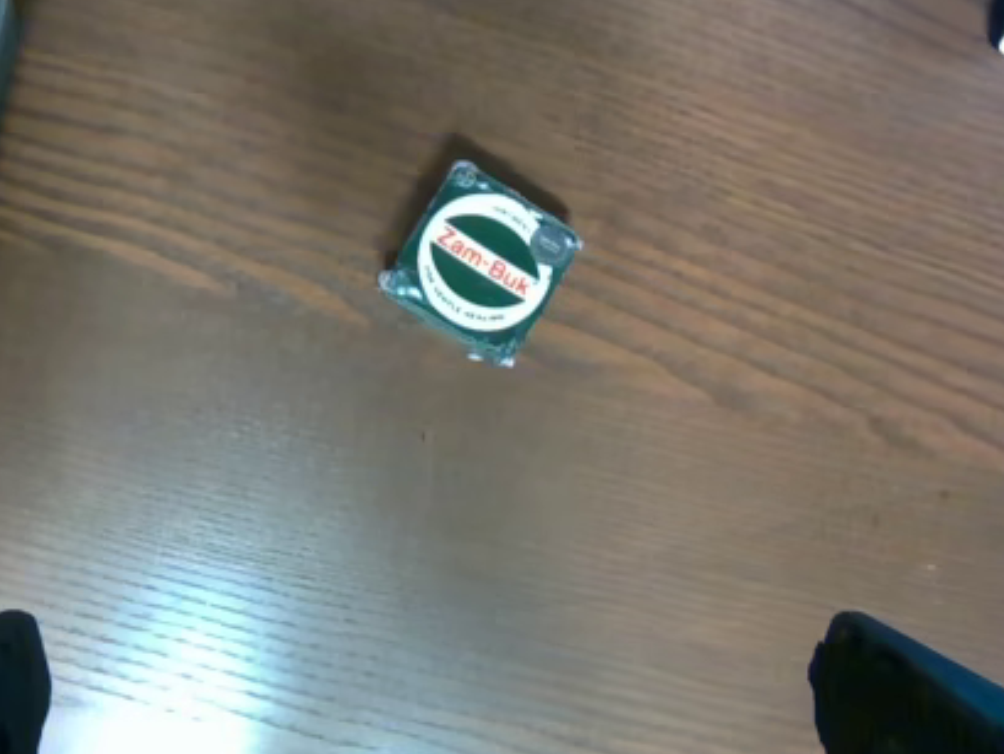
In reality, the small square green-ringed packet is 2.4 inches wide.
